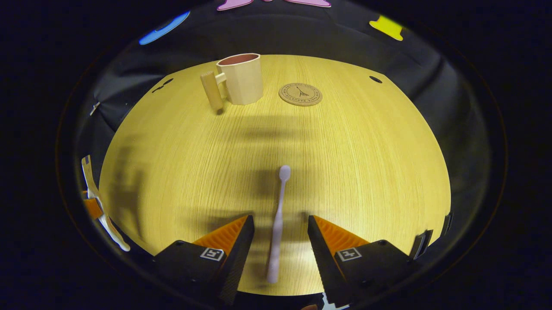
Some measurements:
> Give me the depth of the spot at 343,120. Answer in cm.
22.5 cm
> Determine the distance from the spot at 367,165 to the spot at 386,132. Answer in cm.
11.4 cm
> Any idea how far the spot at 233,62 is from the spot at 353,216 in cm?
35.0 cm
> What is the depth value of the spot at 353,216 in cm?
14.6 cm
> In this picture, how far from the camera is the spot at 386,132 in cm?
21.3 cm
